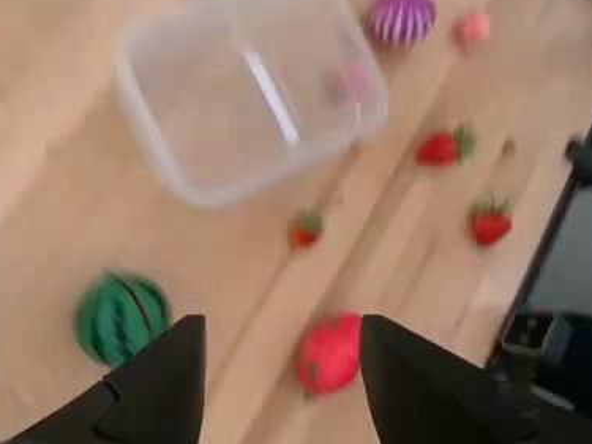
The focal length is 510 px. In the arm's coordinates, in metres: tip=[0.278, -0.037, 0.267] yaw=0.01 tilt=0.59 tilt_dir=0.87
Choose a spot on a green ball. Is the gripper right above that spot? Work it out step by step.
Green ball: pixel (120, 318)
Where the gripper would land: (113, 316)
Offset right in the picture ~ 0.004 m
Offset up in the picture ~ -0.001 m
Picture right, in the arm's axes = (cos(yaw), sin(yaw)) = (cos(0.01), sin(0.01)) = (1.000, 0.010)
Picture up, in the arm's axes = (-sin(yaw), cos(yaw)) = (-0.010, 1.000)
Move = offset right * picture right + offset up * picture up = 0.004 * (1.000, 0.010) + (-0.001) * (-0.010, 1.000) = (0.004, -0.001) m
Target = tip + move = (0.278, -0.037) + (0.004, -0.001) = (0.282, -0.038) m
Distance to move = sqrt(0.004**2 + (-0.001)**2) = 0.004 m
Lined up (within 0.02 m)? 0.004 < 0.02, so yes
